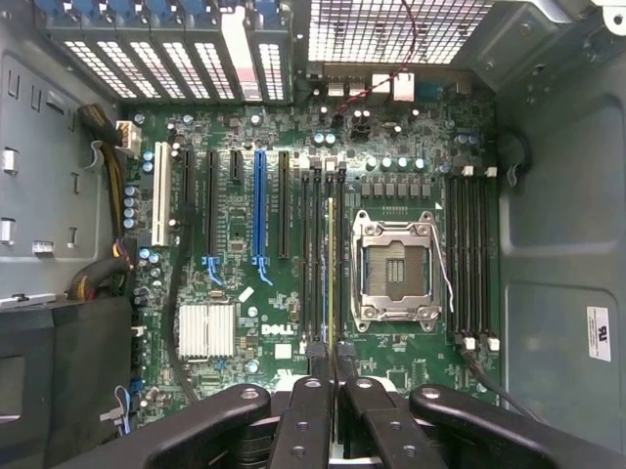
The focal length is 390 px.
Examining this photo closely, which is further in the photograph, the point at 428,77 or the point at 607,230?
the point at 428,77

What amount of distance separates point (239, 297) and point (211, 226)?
6.4cm

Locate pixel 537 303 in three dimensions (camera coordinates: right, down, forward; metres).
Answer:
(0.167, 0.048, 0.283)

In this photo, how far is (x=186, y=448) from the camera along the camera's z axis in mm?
82

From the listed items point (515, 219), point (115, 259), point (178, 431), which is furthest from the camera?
point (515, 219)

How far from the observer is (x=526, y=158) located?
0.296 metres

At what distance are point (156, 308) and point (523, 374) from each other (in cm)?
30.3

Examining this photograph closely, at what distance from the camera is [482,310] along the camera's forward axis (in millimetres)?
326

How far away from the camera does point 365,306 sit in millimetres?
322

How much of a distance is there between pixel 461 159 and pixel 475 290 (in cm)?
11.4

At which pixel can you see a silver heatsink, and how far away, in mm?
(207, 329), 317 mm

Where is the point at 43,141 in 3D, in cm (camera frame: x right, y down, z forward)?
(-16.4, -6.0, 23.3)

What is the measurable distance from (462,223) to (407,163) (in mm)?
70

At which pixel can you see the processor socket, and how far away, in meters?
(396,269), 0.327 meters

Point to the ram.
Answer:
(330, 278)

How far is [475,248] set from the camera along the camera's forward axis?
330mm

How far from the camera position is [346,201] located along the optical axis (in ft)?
1.088

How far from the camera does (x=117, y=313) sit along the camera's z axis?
277 mm

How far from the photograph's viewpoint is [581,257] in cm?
23.8

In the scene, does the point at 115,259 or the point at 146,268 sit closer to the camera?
the point at 115,259
